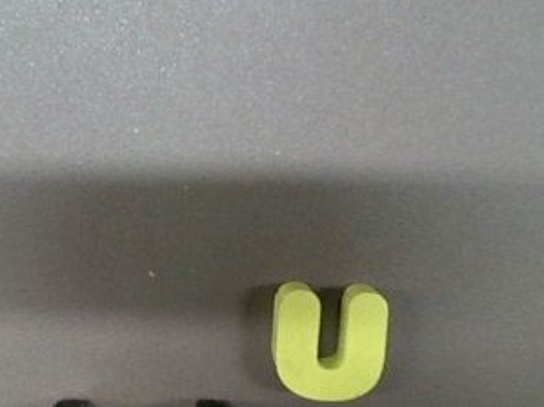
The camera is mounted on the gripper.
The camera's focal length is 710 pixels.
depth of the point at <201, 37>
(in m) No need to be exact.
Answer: 0.15 m
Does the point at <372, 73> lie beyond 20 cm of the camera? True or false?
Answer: false
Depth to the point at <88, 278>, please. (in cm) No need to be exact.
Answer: 15 cm
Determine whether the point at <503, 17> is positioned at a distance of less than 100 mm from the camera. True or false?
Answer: false
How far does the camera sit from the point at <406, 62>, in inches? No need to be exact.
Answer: 6 in
